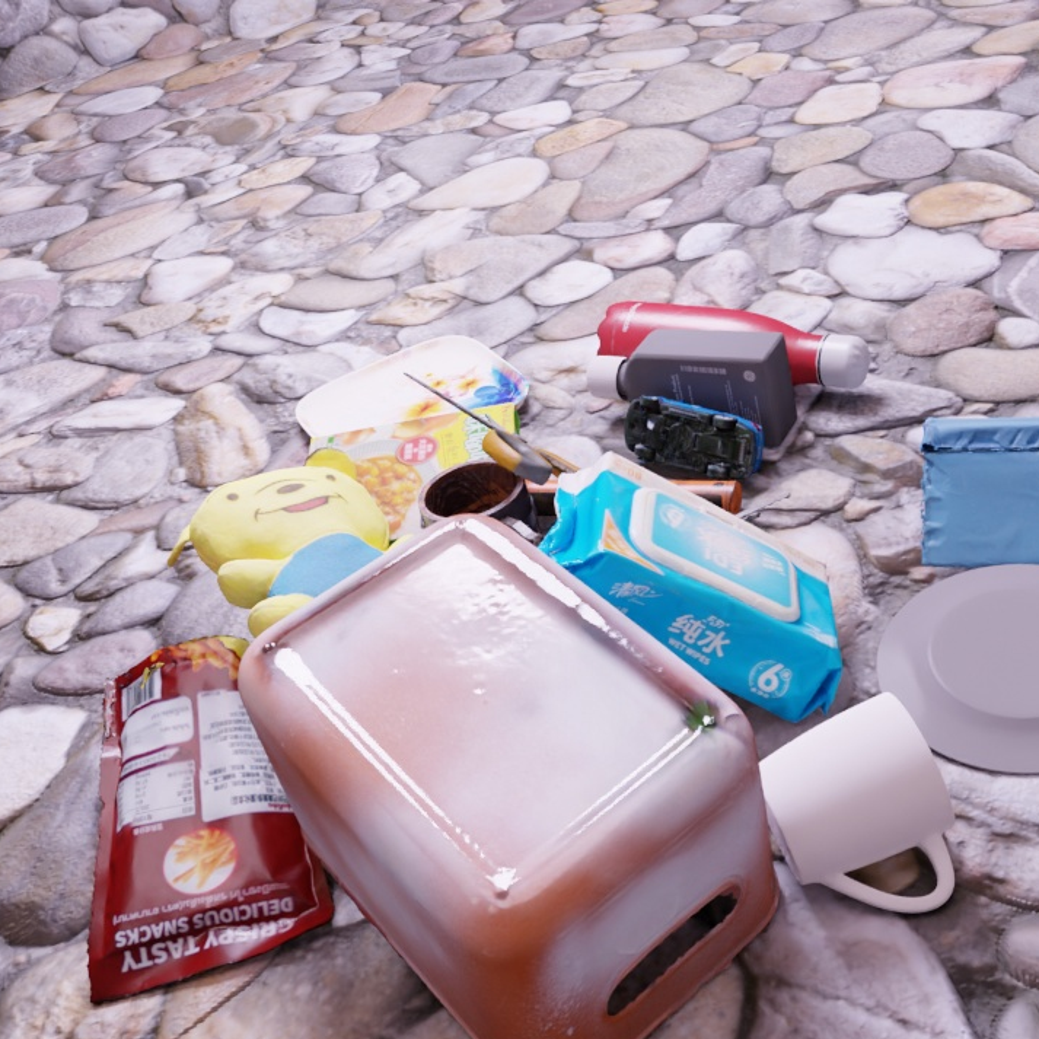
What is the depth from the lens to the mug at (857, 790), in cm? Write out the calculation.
Edge pixels: (890, 693), (890, 911)
Physical size across the view ≈ 11.8 cm
Size in the image = 911 − 693 = 218 px
Focal length ≈ 1340 px
Distance from the camera = focal length × physical size / size in the image = 1340 × 11.8 / 218 = 72.5 cm
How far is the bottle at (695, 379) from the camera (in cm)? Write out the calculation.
Edge pixels: (619, 362), (796, 420)
Physical size across the view ≈ 15.4 cm
Size in the image = √((796 − 619)² + (420 − 362)²) = 186 px
Distance from the camera = focal length × physical size / size in the image = 1340 × 15.4 / 186 = 110.9 cm
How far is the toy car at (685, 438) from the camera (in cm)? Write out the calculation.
Edge pixels: (624, 427), (761, 460)
Physical size across the view ≈ 11.2 cm
Size in the image = √((761 − 624)² + (460 − 427)²) = 141 px
Distance from the camera = focal length × physical size / size in the image = 1340 × 11.2 / 141 = 106.4 cm
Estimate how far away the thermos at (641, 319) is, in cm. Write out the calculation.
Edge pixels: (600, 322), (869, 362)
Physical size across the view ≈ 23.2 cm
Size in the image = √((869 − 600)² + (362 − 322)²) = 272 px
Distance from the camera = focal length × physical size / size in the image = 1340 × 23.2 / 272 = 114.3 cm
